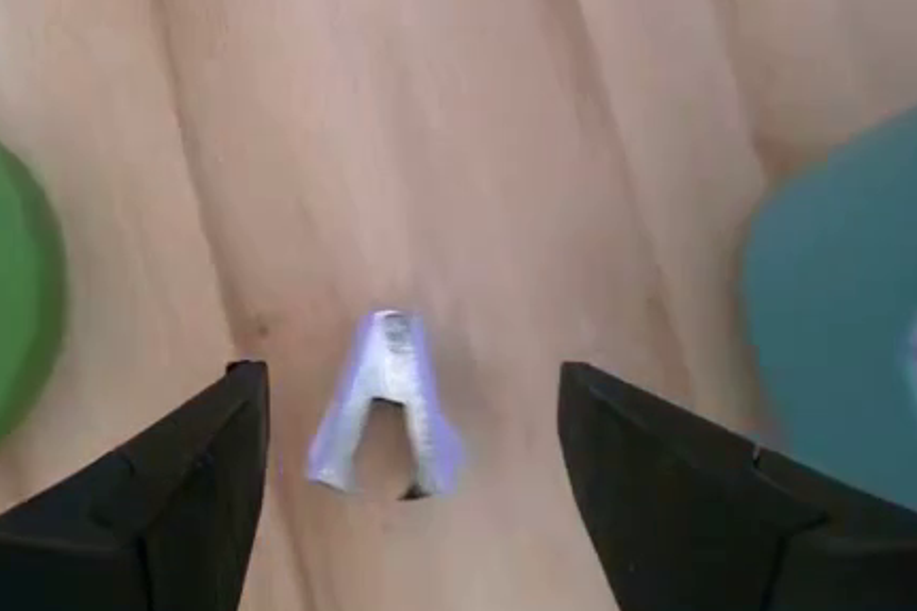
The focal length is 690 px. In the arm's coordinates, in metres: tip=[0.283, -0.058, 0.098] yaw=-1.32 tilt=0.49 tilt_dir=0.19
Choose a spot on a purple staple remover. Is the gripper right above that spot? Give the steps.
Purple staple remover: at (386, 375)
Where the gripper would land: (381, 389)
Offset right in the image ≈ 0.002 m
Offset up in the image ≈ 0.004 m
Image right, in the arm's axes = (cos(yaw), sin(yaw)) = (cos(-1.32), sin(-1.32)) = (0.248, -0.969)
Image up, in the arm's axes = (-sin(yaw), cos(yaw)) = (0.969, 0.248)
Move = offset right × image right + offset up × image up = 0.002 × (0.248, -0.969) + 0.004 × (0.969, 0.248) = (0.004, -0.001) m
Target = tip + move = (0.283, -0.058) + (0.004, -0.001) = (0.287, -0.059) m
Length of the move = √(0.004² + (-0.001)²) = 0.004 m
Lined up (within 0.02 m)? 0.004 < 0.02, so yes
